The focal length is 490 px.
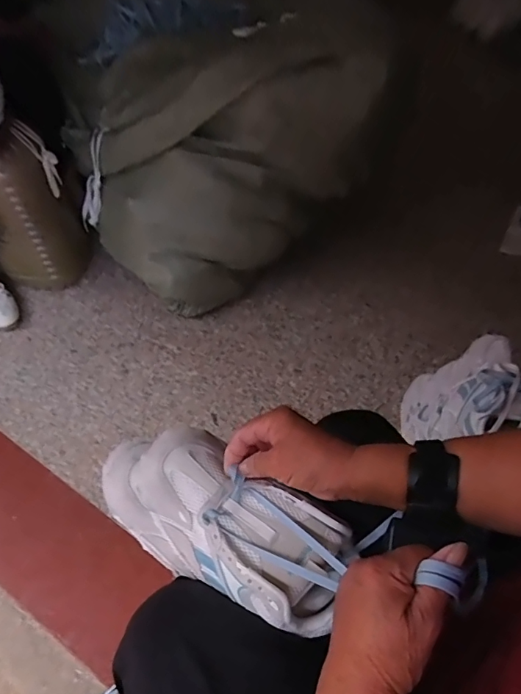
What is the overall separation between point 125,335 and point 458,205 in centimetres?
87.0

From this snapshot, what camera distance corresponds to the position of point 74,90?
1215 millimetres

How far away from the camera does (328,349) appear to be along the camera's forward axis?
110.9 cm

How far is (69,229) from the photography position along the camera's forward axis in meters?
1.253

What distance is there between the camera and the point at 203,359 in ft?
3.673

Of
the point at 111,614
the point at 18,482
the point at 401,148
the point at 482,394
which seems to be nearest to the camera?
the point at 482,394

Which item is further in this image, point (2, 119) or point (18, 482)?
point (2, 119)

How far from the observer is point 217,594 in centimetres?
40.3

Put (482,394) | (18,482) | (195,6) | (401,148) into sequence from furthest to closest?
(401,148), (195,6), (18,482), (482,394)

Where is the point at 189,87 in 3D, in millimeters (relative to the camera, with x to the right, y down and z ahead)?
(-123, -420, 1016)

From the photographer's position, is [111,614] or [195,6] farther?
[195,6]

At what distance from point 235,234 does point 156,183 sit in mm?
175

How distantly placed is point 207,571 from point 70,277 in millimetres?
1028

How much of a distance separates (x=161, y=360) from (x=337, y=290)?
45.5 cm

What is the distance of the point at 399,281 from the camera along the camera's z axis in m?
1.224

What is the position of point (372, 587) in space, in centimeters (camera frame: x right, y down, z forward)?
(6.9, 14.9, 26.7)

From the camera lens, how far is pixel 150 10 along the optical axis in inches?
47.60

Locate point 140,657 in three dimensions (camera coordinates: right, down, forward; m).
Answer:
(-0.105, 0.270, 0.365)

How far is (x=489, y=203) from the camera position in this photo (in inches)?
51.45

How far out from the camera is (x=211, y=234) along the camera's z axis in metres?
1.103

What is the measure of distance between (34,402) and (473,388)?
2.867 feet

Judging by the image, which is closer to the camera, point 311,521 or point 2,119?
point 311,521

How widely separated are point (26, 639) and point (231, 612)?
1.964 ft
